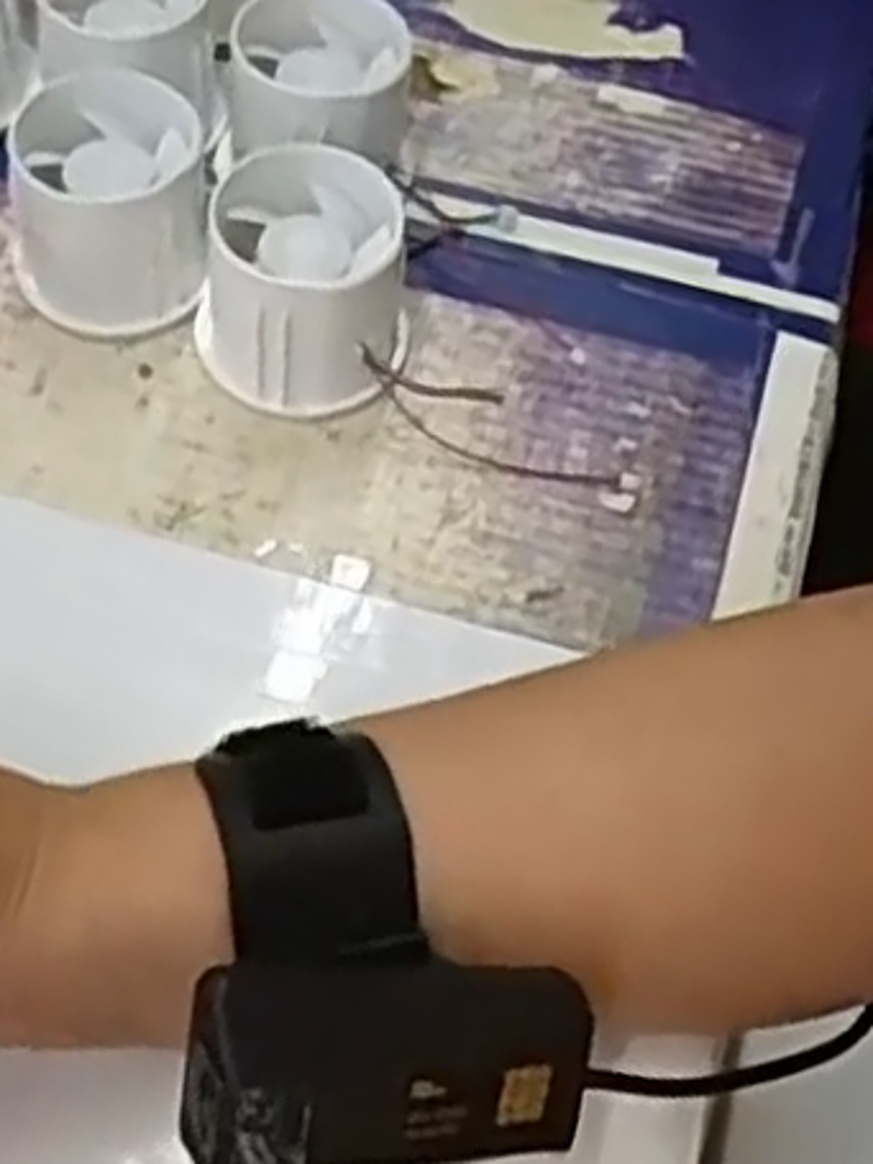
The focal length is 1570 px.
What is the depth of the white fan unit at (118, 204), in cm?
43.8
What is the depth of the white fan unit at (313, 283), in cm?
42.7
